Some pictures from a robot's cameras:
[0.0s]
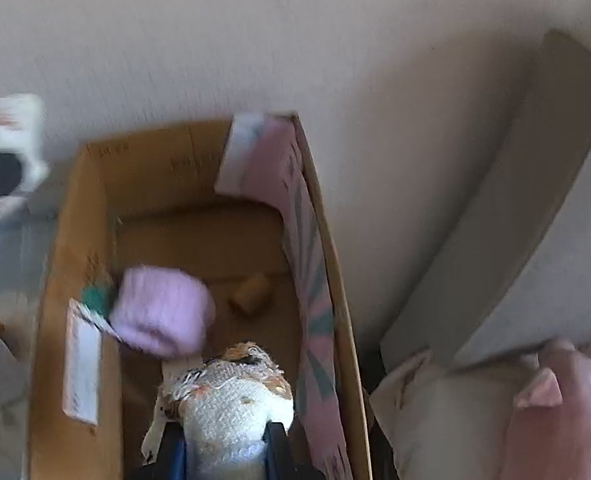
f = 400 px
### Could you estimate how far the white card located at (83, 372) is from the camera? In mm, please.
209mm or so.

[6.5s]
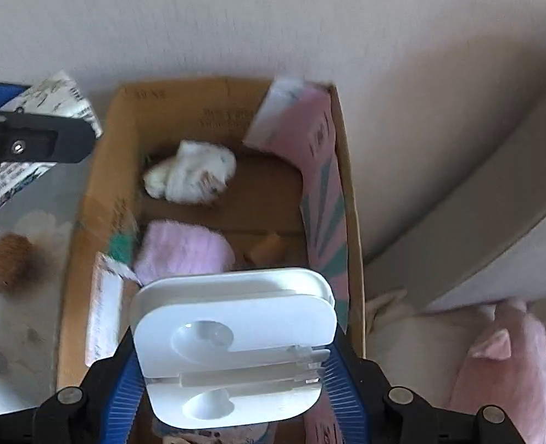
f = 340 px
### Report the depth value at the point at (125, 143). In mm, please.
The point at (125, 143) sits about 251mm away.

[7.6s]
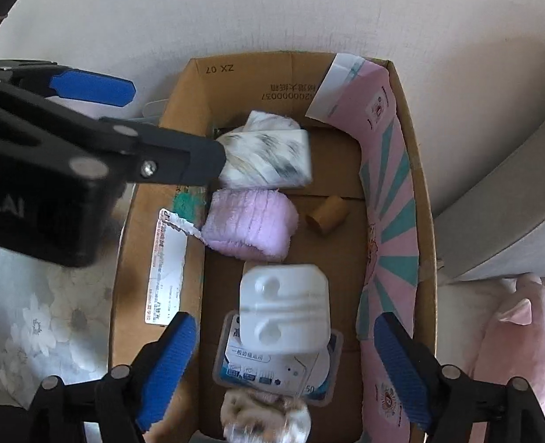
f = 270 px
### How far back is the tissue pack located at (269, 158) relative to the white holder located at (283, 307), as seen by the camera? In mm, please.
Roughly 30mm.

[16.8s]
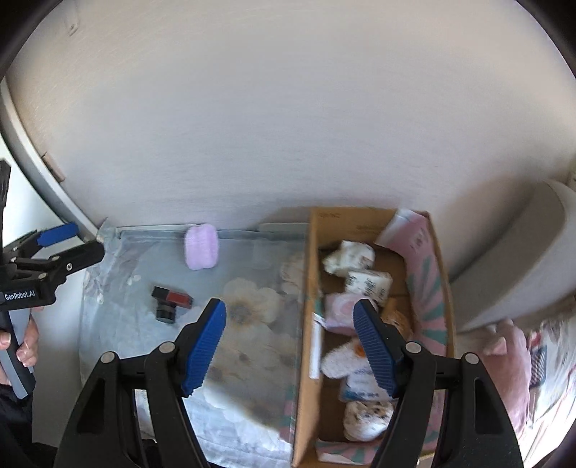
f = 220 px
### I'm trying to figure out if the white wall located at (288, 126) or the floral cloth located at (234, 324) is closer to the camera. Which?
The nearer one is the white wall.

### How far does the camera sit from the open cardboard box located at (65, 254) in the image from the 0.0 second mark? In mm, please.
Around 224mm.

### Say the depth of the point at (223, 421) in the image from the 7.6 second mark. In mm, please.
132mm, roughly.

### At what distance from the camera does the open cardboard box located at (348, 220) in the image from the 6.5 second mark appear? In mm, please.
The open cardboard box located at (348, 220) in the image from the 6.5 second mark sits about 208mm away.

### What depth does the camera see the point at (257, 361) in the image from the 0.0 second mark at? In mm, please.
About 129mm.

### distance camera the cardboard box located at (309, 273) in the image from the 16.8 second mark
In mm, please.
250mm from the camera.

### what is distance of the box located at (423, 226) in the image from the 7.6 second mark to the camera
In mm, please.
130mm from the camera.

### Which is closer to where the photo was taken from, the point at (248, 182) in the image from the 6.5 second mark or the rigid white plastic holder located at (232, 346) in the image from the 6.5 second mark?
The nearer one is the rigid white plastic holder located at (232, 346) in the image from the 6.5 second mark.

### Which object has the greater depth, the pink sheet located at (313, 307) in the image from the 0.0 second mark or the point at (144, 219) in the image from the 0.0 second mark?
I'd go with the point at (144, 219) in the image from the 0.0 second mark.

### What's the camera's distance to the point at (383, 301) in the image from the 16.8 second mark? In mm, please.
Roughly 297mm from the viewpoint.

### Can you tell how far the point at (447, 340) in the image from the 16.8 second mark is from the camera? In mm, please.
It's 182mm away.

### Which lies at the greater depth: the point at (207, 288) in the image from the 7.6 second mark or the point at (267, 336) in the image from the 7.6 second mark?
The point at (207, 288) in the image from the 7.6 second mark, it's more distant.

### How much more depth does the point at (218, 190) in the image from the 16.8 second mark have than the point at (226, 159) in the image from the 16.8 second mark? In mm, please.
Estimated 47mm.

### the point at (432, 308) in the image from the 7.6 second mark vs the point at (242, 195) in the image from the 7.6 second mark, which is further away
I think the point at (242, 195) in the image from the 7.6 second mark.

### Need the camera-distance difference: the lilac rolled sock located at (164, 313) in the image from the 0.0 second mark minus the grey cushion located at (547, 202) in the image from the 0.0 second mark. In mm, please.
Just about -46mm.

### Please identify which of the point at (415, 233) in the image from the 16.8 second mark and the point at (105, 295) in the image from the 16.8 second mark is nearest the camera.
Pretty sure it's the point at (415, 233) in the image from the 16.8 second mark.

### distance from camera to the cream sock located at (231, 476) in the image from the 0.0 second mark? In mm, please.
The cream sock located at (231, 476) in the image from the 0.0 second mark sits about 96mm away.

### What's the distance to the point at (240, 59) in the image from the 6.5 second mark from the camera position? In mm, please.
Somewhere near 258mm.

